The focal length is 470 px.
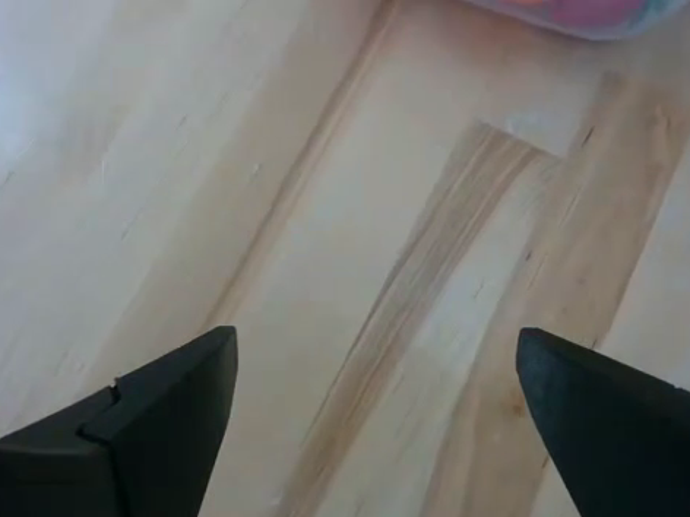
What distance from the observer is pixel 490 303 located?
0.632 ft

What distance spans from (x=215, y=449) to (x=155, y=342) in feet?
0.355

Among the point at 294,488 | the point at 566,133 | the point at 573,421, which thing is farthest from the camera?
the point at 566,133

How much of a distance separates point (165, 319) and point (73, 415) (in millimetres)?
131

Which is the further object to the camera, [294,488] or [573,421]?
[294,488]

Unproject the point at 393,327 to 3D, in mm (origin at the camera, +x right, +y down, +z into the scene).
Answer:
(20, 28, 190)

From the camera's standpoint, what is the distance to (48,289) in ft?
0.626

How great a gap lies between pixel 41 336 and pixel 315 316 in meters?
0.111

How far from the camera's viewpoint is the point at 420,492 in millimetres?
180

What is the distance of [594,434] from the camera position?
80 millimetres

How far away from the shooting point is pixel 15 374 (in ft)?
0.607

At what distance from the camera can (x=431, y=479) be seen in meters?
0.181

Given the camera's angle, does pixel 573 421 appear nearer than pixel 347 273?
Yes

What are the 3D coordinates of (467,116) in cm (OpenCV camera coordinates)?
(5.3, -6.2, 20.7)

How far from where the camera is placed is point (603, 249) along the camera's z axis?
197mm

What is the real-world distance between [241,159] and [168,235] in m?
0.044

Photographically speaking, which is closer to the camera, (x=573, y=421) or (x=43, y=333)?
(x=573, y=421)

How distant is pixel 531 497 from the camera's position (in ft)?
0.591

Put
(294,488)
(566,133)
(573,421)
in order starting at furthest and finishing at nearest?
(566,133)
(294,488)
(573,421)

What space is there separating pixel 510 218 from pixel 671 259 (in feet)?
0.224

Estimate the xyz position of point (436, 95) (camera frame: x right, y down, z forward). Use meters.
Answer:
(0.040, -0.071, 0.208)

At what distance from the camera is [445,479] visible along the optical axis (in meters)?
0.181

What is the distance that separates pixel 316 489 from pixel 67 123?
186 mm
